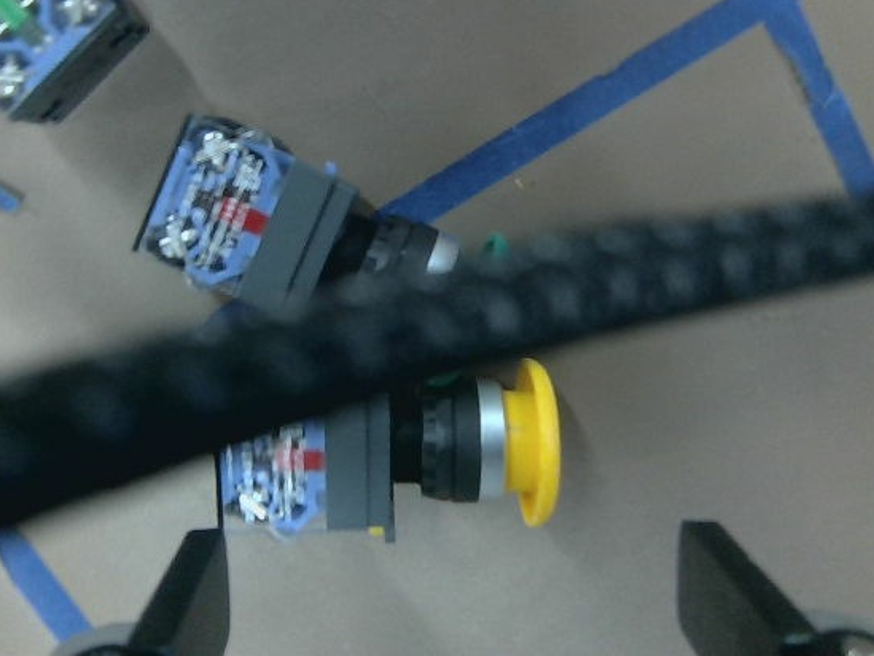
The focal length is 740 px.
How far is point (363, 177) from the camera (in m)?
0.189
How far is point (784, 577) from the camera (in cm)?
21.3
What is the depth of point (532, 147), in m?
0.191
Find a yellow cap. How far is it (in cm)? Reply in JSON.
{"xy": [532, 441], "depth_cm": 17.1}
